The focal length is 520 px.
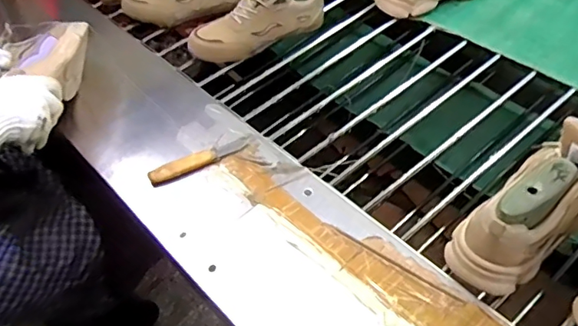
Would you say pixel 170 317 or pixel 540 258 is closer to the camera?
pixel 540 258

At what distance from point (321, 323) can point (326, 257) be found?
3.63 inches

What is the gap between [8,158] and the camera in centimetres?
98.2

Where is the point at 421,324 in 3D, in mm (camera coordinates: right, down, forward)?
(156, 191, 625)

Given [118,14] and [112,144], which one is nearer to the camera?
[112,144]

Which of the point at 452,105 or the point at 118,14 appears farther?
the point at 452,105

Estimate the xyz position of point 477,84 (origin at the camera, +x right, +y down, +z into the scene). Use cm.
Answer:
(46.4, -19.4, 132.0)

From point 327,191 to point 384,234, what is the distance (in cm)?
10.7

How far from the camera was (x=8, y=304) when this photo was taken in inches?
33.10

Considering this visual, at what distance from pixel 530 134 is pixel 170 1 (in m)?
0.734

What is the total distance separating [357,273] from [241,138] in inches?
11.77

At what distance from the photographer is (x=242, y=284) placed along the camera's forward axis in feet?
2.202

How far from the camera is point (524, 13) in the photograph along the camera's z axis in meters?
1.068

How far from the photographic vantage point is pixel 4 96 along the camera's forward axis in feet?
2.226

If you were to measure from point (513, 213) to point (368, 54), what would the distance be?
60.5 cm

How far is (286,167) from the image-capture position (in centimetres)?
79.8

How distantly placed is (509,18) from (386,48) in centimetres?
23.9

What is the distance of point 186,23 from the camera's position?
1123mm

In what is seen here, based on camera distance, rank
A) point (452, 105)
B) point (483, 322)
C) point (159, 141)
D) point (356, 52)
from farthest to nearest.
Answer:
point (452, 105)
point (356, 52)
point (159, 141)
point (483, 322)

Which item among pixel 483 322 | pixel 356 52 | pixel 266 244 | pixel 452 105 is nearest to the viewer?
pixel 483 322

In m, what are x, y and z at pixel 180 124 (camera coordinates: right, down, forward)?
(-0.184, -0.064, 0.870)

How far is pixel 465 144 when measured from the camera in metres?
1.247

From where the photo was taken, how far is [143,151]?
860mm
